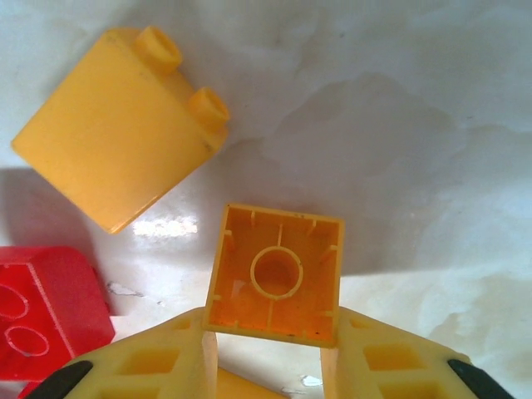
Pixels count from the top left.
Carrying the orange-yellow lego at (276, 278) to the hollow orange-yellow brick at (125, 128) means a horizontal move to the left in the frame.
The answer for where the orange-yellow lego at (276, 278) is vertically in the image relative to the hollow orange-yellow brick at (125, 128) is down.
